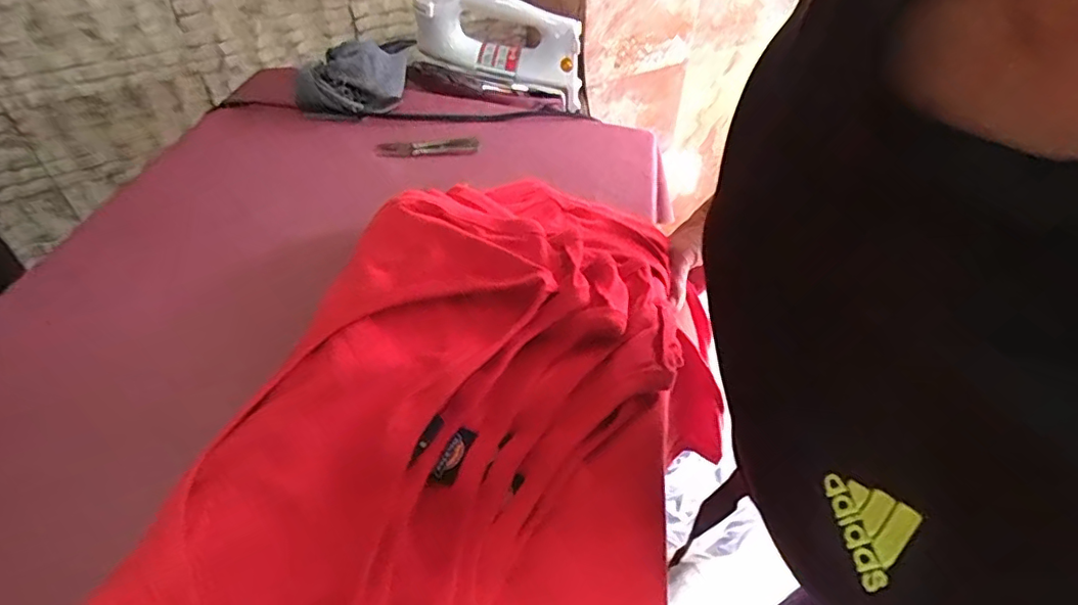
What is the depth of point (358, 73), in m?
0.593
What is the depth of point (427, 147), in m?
0.588
